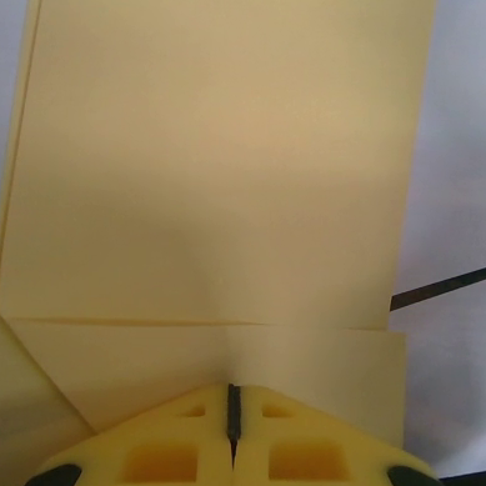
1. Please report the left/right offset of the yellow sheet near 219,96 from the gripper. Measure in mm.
3 mm to the left
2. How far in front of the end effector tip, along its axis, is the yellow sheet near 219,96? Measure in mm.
roughly 21 mm
